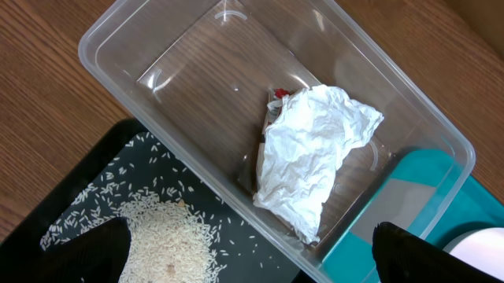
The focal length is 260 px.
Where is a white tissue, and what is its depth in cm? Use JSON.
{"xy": [326, 124], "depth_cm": 27.6}
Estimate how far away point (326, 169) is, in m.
0.25
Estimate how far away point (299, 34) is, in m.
0.28
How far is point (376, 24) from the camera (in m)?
0.34
